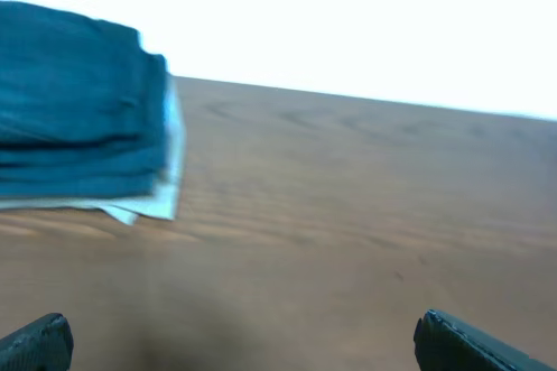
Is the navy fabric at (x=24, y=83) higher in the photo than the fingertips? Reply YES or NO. YES.
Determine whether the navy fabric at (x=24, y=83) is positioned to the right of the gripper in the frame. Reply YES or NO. NO.
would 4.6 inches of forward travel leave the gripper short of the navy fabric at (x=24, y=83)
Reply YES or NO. YES.
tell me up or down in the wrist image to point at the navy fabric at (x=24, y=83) Up.
